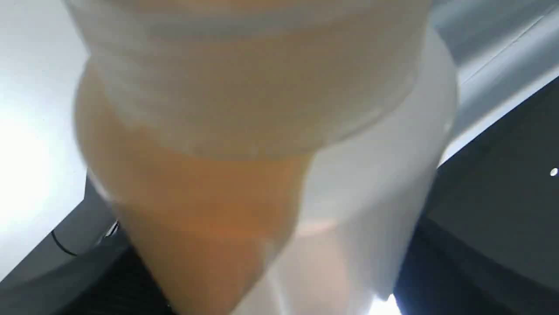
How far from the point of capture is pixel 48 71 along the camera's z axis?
1.333 ft

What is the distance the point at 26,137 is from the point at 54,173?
0.353ft

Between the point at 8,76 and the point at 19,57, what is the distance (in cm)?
2.0

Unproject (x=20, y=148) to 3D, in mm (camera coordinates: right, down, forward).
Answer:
(-283, 0, 429)

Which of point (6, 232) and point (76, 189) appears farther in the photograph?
point (76, 189)

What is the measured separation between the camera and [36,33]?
36.1 cm

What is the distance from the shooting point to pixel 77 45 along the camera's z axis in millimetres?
428

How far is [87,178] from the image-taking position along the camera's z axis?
61.4 cm

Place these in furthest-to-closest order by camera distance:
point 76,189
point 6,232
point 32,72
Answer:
point 76,189
point 6,232
point 32,72

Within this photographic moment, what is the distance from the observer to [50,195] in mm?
543

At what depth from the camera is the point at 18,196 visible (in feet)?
1.558

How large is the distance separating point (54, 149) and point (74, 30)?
165mm

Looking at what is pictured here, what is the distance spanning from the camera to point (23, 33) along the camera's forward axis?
0.346m

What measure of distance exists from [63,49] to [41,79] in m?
0.039

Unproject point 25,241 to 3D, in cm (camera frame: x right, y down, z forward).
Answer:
(-35.3, 12.9, 54.5)

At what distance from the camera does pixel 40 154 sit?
471 millimetres
